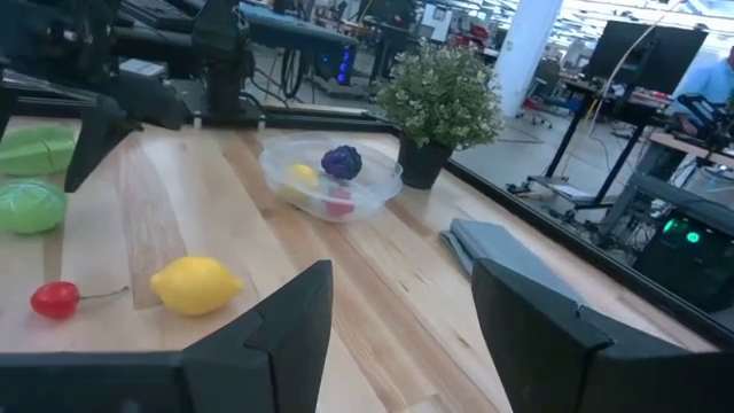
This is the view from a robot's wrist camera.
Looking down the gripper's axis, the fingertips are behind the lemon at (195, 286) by 12.9 centimeters.
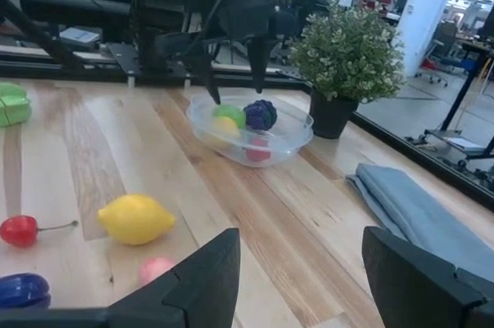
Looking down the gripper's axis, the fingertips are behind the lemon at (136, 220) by 14.2 centimeters.
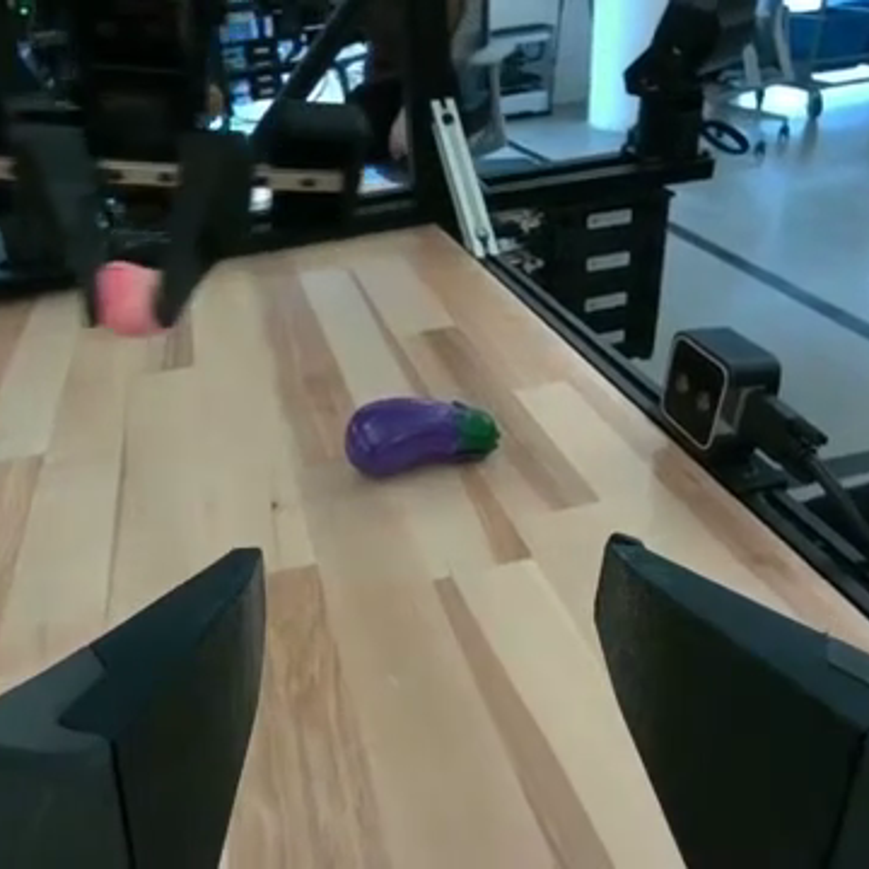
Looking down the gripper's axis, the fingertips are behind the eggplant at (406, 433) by 26.6 centimeters.
